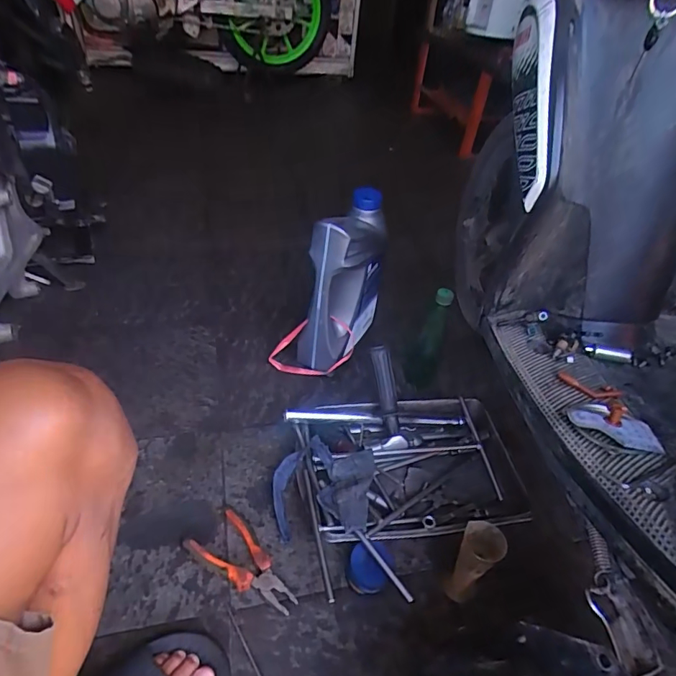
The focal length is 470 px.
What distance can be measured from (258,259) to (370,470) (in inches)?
28.09

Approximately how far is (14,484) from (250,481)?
49.4 cm

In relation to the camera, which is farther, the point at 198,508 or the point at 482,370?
the point at 482,370

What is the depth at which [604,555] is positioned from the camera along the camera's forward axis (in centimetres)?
46.5

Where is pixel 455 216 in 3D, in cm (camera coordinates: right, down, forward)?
(29.6, -30.6, 118.9)

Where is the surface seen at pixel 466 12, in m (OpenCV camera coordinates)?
(0.570, -1.445, 2.102)

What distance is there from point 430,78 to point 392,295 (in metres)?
1.65

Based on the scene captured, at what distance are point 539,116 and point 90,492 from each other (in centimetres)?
58.5

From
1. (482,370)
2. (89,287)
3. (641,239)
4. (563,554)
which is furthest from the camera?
(89,287)

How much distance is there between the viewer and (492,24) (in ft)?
6.77

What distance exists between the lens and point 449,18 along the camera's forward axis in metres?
2.14

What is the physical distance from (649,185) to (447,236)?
1.963ft

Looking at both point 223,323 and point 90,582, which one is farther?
point 223,323

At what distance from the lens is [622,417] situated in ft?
1.73

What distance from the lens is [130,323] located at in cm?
100.1

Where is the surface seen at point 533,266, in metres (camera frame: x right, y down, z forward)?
(0.279, -0.102, 0.677)

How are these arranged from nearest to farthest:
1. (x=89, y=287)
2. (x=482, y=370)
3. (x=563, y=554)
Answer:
(x=563, y=554) → (x=482, y=370) → (x=89, y=287)

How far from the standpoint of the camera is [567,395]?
1.936ft

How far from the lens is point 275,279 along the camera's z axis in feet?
3.70

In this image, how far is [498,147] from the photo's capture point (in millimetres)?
1031

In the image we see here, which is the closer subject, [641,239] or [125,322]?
[641,239]

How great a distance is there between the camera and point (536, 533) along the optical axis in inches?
28.78

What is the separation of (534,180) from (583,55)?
162mm
